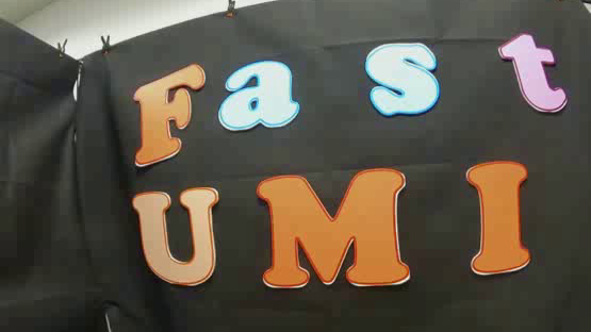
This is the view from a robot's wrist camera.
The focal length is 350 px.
distance from camera to pixel column 108, row 135? Measure in cm. A rough figure will do. Answer in a sentence.
Relative to the camera, pixel column 108, row 135 sits at a depth of 113 centimeters.
Measure pixel column 282, row 103 to pixel column 108, row 135, straight line. Measure in cm. A rough figure will do. Answer in a sentence.
A string stretched from pixel column 282, row 103 to pixel column 108, row 135 would measure 69 centimeters.
How far is it from pixel column 288, row 221 over to pixel column 346, row 259? Measure in cm. A rough figure will do. Reply in plain English.
Straight-line distance, pixel column 288, row 221 to pixel column 346, row 259: 18 centimeters.
What depth does the camera see pixel column 59, row 317 at? Measure in cm. A rough figure will do. Answer in a sentence.
Pixel column 59, row 317 lies at roughly 79 centimeters from the camera.
What is the direct line distance between pixel column 97, row 63 and pixel column 111, row 34? Measure in cm. A rough figure will do. Answer in a sentence.
The real-world distance between pixel column 97, row 63 and pixel column 111, row 34 is approximately 18 centimeters.
